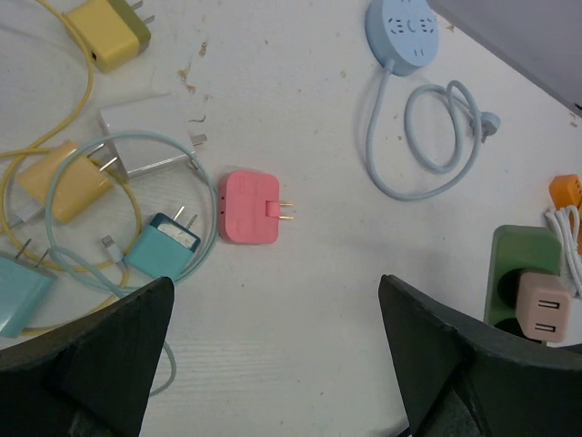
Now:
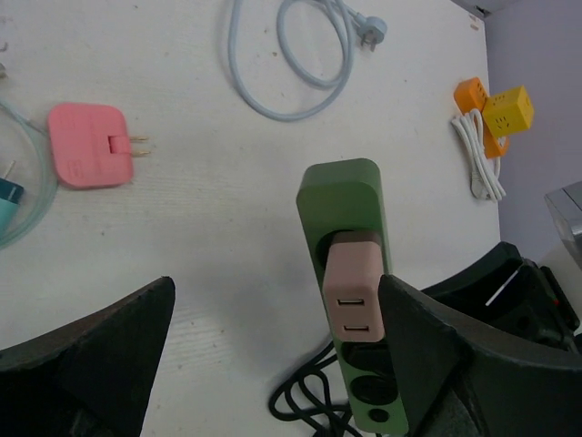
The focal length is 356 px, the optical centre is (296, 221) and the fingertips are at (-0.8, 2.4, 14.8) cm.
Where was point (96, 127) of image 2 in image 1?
[259, 192]
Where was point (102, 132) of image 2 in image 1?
[262, 197]
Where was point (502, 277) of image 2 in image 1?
out of view
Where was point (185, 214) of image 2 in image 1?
[307, 276]
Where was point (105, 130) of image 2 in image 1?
[264, 195]
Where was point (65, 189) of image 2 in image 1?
[223, 242]
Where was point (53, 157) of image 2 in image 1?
[223, 215]
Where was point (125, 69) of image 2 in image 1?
[284, 142]
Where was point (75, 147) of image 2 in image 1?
[242, 208]
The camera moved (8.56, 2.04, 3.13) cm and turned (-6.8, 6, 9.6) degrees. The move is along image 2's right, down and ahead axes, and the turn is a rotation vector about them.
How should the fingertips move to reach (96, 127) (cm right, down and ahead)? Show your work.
Same point in image 1: (259, 192)
Lens distortion: small
Without the rotation = (259, 192) rotated by (6.8, -6, -9.6) degrees = (212, 158)
Parallax in x = 212 − 96 = 116 px
Pixels from centre = 212 − 296 = -84 px
Depth = (focal length × move right − pixels from centre × move ahead) / parallax = (356 × 8.56 − (-84) × 3.13) / 116 = (3047.36 − (-262.92)) / 116 = 3310.28 / 116 = 28.5 cm
Right of the camera ≈ -16.2 cm
Down from the camera ≈ -7.7 cm
Offset = (right, down, depth) − fingertips = (-16.2, -7.7, 28.5) − (-0.8, 2.4, 14.8) = (-15.4, -10.1, 13.7) cm
Is that point where the fingertips would close? no
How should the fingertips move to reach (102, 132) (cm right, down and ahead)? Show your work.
Same point in image 1: (262, 197)
Lens distortion: small
Without the rotation = (262, 197) rotated by (6.8, -6, -9.6) degrees = (216, 163)
Parallax in x = 216 − 102 = 114 px
Pixels from centre = 216 − 296 = -80 px
Depth = (focal length × move right − pixels from centre × move ahead) / parallax = (356 × 8.56 − (-80) × 3.13) / 114 = (3047.36 − (-250.4)) / 114 = 3297.76 / 114 = 28.9 cm
Right of the camera ≈ -16.0 cm
Down from the camera ≈ -7.3 cm
Offset = (right, down, depth) − fingertips = (-16.0, -7.3, 28.9) − (-0.8, 2.4, 14.8) = (-15.2, -9.7, 14.1) cm
Is that point where the fingertips would close? no
